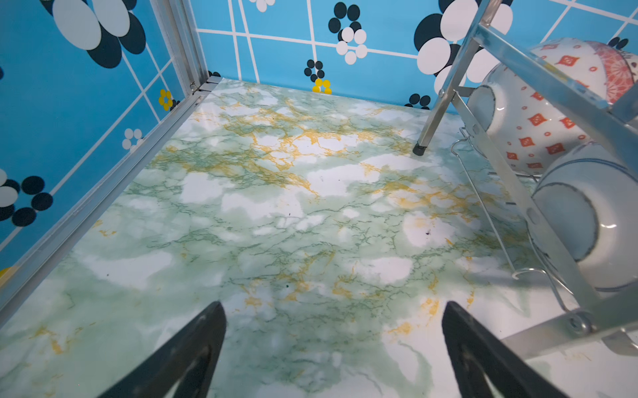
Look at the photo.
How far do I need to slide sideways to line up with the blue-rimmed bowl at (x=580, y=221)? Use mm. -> 146 millimeters to the right or so.
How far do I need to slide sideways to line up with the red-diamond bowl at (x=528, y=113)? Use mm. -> 167 millimeters to the right or so.
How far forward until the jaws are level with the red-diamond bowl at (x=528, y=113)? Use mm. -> About 131 millimeters.
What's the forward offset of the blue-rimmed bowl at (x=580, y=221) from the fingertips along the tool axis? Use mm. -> The blue-rimmed bowl at (x=580, y=221) is 45 millimeters ahead.
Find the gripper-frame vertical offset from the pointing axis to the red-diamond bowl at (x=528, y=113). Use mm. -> A correction of 55 millimeters up.
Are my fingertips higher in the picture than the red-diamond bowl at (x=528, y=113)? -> No.
